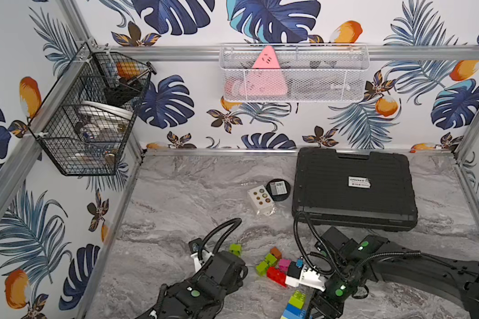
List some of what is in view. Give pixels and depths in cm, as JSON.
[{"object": "black wire basket", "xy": [84, 128], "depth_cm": 85.0}, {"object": "black round tape measure", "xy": [279, 189], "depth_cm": 111.3}, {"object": "black plastic tool case", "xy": [371, 188], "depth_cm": 105.2}, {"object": "white remote control", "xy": [259, 197], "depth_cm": 106.9}, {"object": "pink triangle card", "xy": [266, 75], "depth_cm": 93.4}]
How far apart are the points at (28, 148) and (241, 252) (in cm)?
55.9
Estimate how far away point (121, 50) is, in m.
0.958
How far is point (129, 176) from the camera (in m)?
1.234
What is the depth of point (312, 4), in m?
0.875
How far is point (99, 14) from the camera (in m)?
0.883
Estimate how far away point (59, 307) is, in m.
0.844
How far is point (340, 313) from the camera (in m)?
0.709
